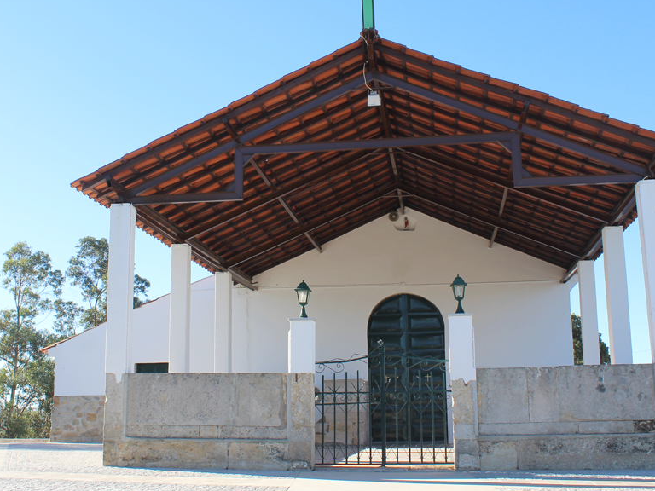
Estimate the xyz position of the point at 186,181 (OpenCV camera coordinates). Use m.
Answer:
(-2.01, -0.92, 10.17)

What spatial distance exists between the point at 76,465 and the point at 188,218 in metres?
4.17

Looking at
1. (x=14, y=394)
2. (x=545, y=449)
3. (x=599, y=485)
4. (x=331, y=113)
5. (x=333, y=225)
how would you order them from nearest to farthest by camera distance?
(x=599, y=485), (x=545, y=449), (x=331, y=113), (x=333, y=225), (x=14, y=394)

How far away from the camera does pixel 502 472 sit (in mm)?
8386

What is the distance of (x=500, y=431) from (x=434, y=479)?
1246 millimetres

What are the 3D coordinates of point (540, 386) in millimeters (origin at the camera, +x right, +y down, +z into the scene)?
(2489, 1653, 8686)

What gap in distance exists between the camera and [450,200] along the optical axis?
13.6 metres

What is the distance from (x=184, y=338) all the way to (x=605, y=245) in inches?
259

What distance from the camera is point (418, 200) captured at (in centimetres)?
1461

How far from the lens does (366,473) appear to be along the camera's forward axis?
8.46 m

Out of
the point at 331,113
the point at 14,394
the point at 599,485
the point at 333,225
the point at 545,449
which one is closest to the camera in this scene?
the point at 599,485

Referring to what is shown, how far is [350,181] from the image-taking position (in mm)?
12798

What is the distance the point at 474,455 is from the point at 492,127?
14.0 feet

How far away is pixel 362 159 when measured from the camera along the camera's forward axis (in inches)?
479

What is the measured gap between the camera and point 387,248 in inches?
590

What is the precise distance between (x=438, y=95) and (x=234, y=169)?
3.01 metres

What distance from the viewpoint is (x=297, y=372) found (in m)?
8.77

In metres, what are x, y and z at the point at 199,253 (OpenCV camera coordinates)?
(-2.28, 0.14, 12.79)

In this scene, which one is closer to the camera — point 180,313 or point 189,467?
point 189,467

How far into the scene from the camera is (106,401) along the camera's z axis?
29.4 feet

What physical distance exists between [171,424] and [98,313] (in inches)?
718

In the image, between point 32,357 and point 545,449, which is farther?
point 32,357

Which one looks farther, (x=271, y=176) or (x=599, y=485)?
(x=271, y=176)
